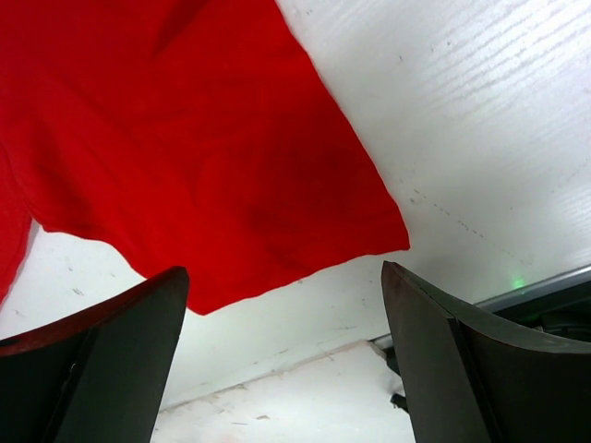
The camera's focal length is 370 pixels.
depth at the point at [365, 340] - 25.6 centimetres
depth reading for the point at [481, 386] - 6.9 centimetres
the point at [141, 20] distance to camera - 13.9 centimetres
